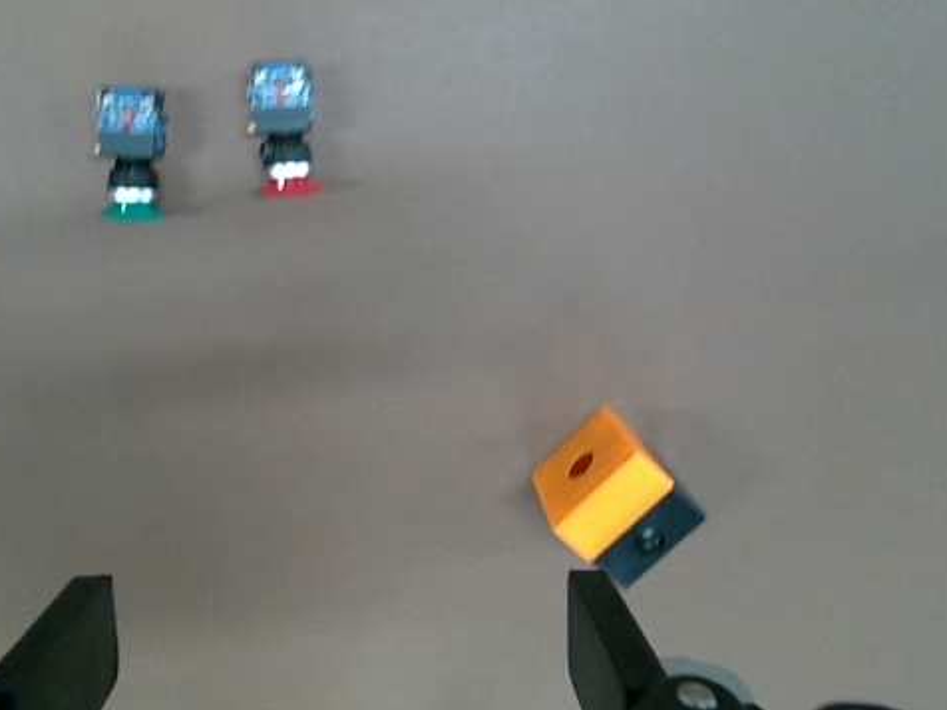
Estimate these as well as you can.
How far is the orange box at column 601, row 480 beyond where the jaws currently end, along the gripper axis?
Around 29.7 centimeters.

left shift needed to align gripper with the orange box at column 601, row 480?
Nope.

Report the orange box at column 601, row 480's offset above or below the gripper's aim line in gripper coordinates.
8.2 centimeters down.

